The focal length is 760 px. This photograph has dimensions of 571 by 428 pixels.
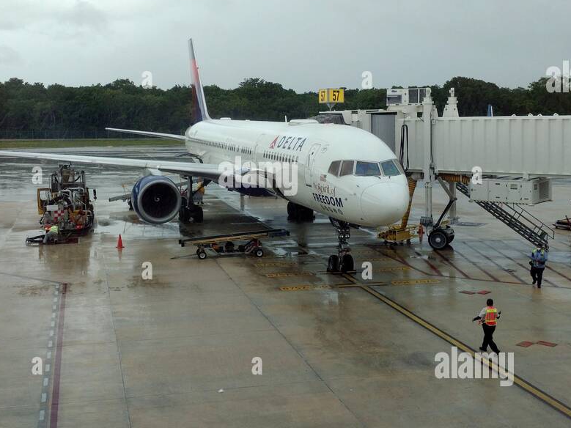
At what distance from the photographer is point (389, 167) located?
23768 millimetres

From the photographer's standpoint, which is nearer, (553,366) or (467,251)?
(553,366)

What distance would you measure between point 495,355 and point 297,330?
4.77 m

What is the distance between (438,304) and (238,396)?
912cm

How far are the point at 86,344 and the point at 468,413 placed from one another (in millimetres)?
8994

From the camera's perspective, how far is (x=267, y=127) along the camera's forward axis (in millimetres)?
35752

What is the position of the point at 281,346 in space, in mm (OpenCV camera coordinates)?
(-90, 3064, 17556)

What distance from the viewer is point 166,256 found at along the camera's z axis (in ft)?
95.4

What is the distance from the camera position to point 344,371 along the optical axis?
51.9ft

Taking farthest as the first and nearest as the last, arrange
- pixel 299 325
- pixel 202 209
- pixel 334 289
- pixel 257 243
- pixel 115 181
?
pixel 115 181 → pixel 202 209 → pixel 257 243 → pixel 334 289 → pixel 299 325

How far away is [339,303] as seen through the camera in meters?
21.7

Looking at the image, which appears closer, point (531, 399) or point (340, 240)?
point (531, 399)

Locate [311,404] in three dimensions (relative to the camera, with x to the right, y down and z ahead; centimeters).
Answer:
(48, 349, 1395)

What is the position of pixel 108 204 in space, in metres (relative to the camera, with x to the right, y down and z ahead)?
(-11.01, -0.57, 46.60)

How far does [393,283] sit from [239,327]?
272 inches

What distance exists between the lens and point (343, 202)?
23611 millimetres

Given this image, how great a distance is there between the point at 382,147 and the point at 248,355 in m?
10.3

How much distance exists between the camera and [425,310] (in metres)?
21.0

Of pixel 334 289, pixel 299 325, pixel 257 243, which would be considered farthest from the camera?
pixel 257 243

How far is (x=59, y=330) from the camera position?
18883 mm

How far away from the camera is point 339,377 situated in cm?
1541

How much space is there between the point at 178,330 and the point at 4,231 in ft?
65.8
